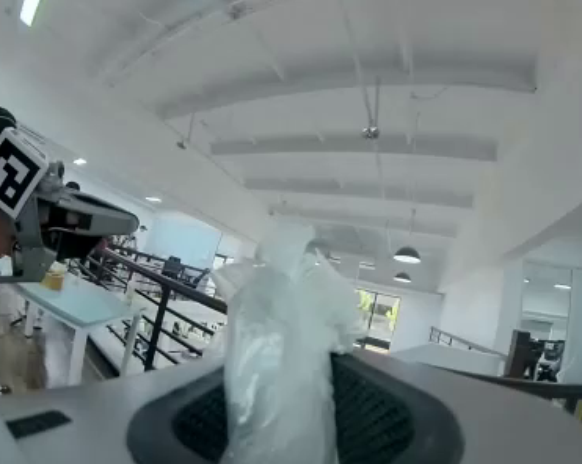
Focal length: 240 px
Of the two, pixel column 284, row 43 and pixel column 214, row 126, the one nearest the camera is pixel column 284, row 43.
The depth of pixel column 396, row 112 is 2.55 m.
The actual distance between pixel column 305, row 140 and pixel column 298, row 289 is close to 3.91 m.
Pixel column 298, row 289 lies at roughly 0.09 m from the camera.
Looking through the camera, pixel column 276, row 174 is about 4.86 m away.
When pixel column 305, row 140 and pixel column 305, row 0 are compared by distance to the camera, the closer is pixel column 305, row 0.
